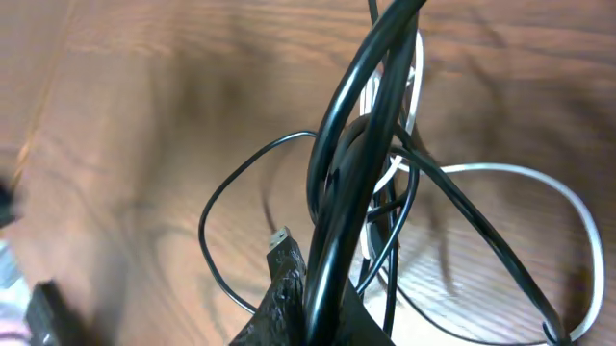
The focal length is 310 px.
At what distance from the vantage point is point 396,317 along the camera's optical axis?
0.623ft

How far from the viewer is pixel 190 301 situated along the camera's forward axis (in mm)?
300

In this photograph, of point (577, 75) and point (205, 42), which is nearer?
point (577, 75)

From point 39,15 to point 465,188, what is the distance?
2.960 ft

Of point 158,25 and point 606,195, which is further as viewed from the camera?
point 158,25

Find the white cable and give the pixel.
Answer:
[539, 175]

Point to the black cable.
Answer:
(339,183)

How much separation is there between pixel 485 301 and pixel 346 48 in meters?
0.198

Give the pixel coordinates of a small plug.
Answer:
(279, 238)

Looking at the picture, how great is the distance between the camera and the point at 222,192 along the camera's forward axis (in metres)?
0.300

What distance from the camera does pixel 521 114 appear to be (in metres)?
0.172

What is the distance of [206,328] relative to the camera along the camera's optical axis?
11.03 inches

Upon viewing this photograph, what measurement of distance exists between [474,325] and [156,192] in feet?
1.112

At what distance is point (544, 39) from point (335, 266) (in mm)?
191

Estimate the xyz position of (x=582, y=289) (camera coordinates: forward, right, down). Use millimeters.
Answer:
(145, 130, 55)

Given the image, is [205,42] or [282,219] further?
[205,42]

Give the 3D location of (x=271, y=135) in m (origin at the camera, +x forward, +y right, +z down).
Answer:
(0.277, -0.029, -0.032)

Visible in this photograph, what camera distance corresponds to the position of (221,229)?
29.2cm

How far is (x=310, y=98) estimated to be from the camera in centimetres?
26.0

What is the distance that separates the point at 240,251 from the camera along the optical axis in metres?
0.274
